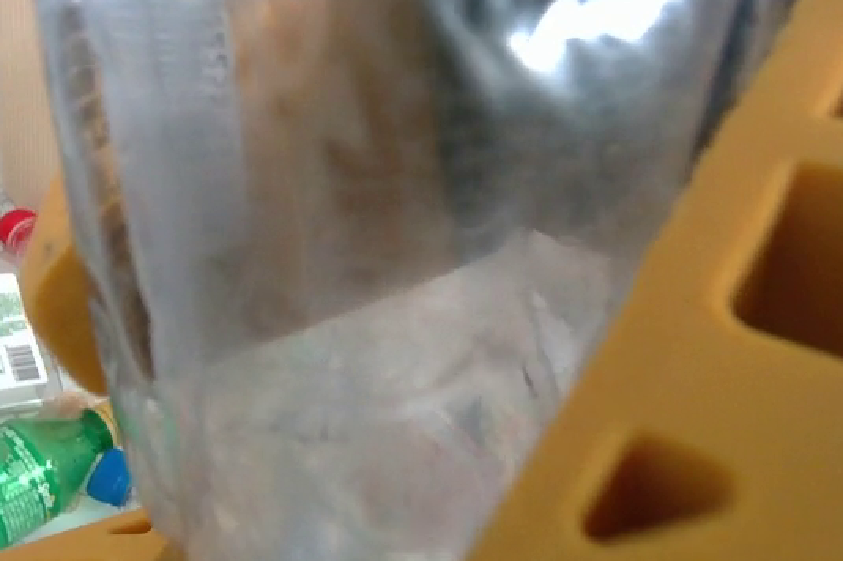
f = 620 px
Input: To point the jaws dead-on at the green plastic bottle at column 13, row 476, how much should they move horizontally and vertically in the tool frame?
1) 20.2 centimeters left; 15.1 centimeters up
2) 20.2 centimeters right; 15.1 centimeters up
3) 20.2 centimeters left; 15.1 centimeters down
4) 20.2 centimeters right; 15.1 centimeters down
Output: 3)
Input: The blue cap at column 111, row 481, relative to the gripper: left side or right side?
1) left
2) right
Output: 1)
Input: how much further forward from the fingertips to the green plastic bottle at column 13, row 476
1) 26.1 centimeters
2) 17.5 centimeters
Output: 2)
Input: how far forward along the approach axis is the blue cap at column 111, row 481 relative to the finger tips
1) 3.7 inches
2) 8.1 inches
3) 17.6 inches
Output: 2)
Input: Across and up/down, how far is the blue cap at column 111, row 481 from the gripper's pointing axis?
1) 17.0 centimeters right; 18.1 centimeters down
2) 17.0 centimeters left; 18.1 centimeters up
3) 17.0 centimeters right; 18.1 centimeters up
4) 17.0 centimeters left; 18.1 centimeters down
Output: 4)
